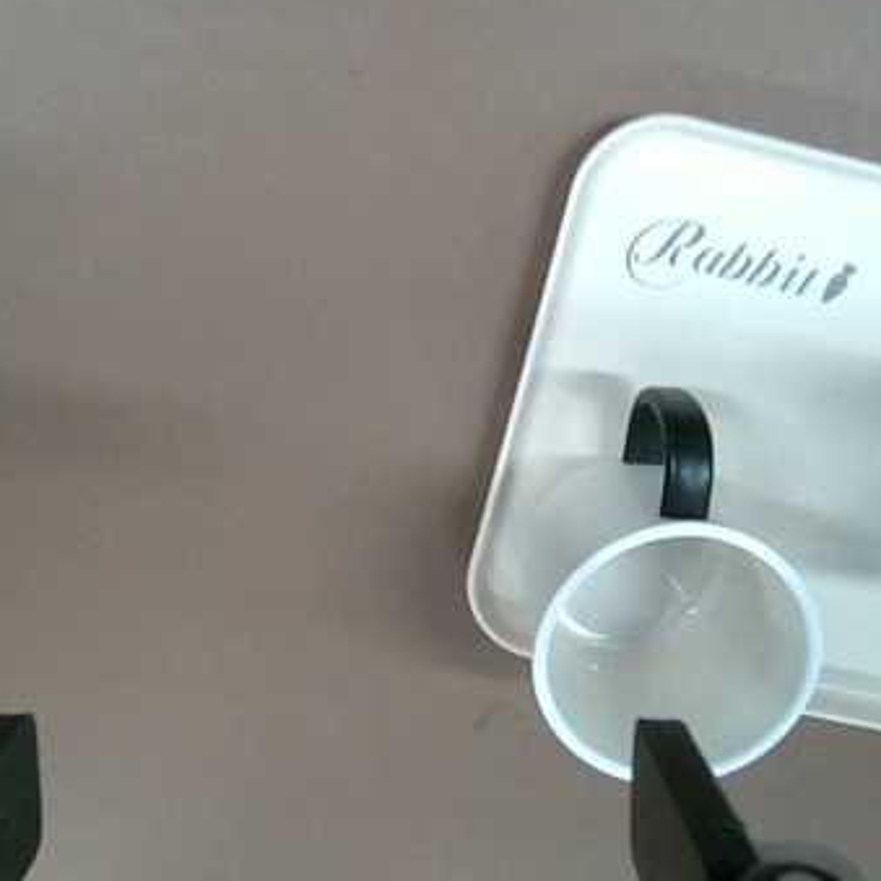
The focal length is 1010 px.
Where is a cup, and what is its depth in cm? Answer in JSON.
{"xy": [676, 617], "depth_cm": 41.7}
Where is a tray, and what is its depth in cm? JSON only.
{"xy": [871, 328], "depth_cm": 38.9}
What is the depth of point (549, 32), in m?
0.36
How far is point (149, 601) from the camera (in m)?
0.42
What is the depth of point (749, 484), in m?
0.41
